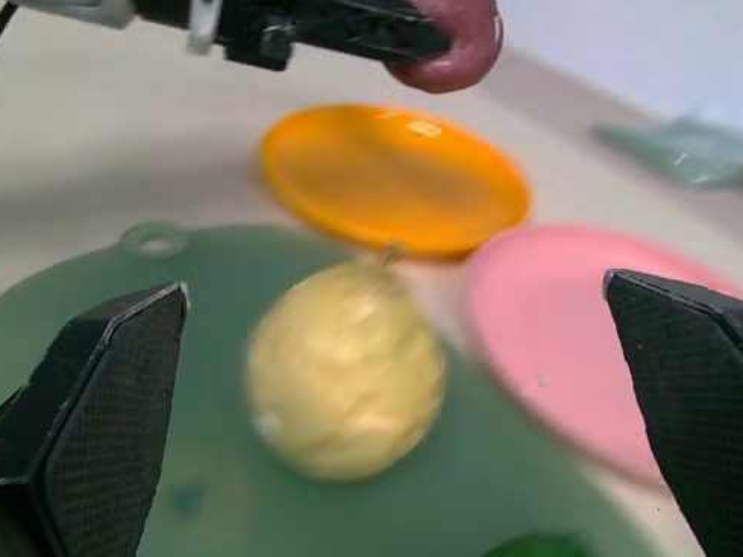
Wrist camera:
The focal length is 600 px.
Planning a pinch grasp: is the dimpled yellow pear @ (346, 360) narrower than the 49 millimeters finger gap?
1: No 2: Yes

1: No

